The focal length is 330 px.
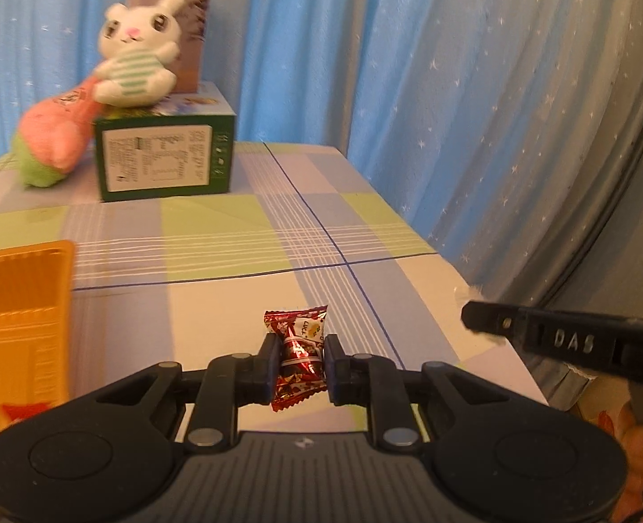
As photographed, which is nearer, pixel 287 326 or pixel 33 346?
pixel 287 326

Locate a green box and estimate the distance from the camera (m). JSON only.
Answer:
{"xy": [165, 156], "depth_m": 0.411}

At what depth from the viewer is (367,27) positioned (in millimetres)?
612

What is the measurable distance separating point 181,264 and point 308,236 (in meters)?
0.18

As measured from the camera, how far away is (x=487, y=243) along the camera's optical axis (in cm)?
105.7

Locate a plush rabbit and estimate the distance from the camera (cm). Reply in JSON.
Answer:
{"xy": [138, 49], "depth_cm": 33.1}

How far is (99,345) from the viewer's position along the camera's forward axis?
25.5cm

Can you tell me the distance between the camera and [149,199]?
435 mm

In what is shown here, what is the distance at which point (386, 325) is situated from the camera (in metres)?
0.36

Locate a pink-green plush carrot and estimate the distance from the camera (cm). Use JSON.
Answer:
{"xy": [50, 143], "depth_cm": 35.0}

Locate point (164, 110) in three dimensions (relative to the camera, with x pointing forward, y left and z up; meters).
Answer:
(0.387, 0.212, 0.207)

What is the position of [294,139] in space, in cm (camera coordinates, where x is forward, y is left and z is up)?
(80.2, 6.5, 30.6)

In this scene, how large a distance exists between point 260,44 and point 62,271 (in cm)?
62.4

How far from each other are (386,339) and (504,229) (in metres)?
0.87

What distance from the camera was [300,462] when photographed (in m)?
0.05

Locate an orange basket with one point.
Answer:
(13, 308)

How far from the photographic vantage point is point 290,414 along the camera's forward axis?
260 millimetres

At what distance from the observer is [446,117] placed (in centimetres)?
73.3

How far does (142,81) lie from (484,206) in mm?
992

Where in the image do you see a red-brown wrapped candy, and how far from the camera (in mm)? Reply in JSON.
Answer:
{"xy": [297, 357], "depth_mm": 136}

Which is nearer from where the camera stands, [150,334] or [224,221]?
[150,334]

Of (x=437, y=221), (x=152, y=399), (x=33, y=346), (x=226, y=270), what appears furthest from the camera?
(x=437, y=221)
